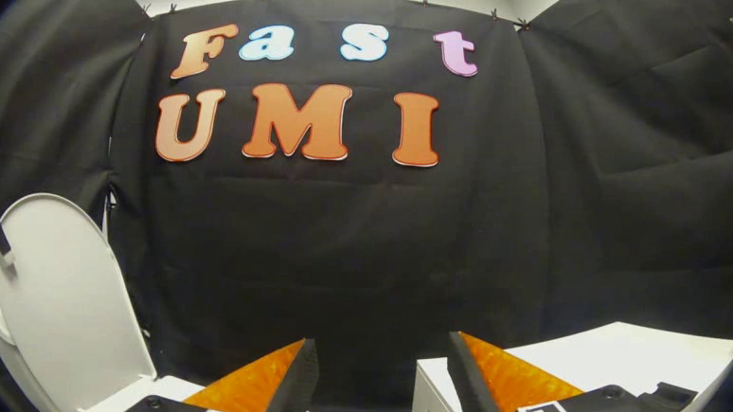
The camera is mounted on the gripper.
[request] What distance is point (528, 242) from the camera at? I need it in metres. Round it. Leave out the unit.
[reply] 1.14
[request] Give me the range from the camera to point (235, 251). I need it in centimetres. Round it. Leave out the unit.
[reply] 106
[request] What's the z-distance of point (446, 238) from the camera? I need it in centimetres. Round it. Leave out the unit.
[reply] 110
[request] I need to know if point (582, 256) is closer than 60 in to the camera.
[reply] yes
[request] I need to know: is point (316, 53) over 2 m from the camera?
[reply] no
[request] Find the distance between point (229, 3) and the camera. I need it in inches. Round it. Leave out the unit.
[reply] 44
